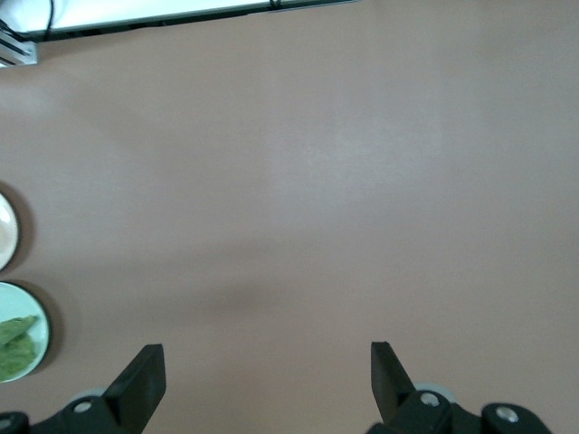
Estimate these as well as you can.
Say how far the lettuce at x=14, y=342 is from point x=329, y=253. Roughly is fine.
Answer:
~628 millimeters
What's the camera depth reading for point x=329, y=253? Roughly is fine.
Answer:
Depth: 672 millimeters.
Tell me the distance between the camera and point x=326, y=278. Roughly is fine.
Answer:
Estimated at 676 millimeters.
